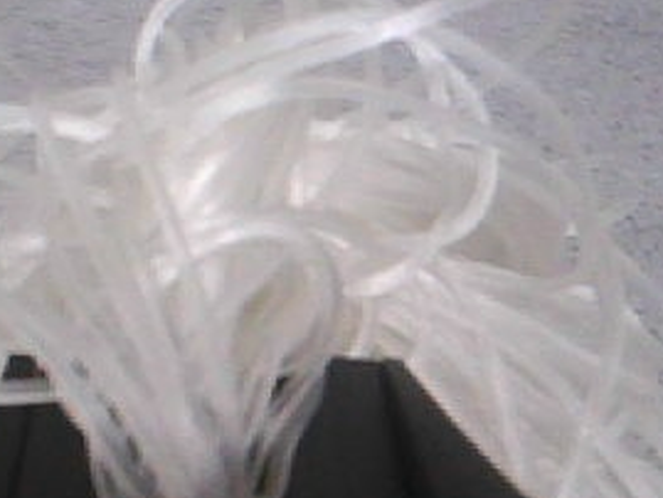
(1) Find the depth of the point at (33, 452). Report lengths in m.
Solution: around 0.097m
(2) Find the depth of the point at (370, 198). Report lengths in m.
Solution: around 0.136m
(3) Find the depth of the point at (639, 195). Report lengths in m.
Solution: around 0.373m
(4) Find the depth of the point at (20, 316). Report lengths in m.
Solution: around 0.105m
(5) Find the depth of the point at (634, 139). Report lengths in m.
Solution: around 0.387m
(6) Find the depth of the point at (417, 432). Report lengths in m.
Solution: around 0.100m
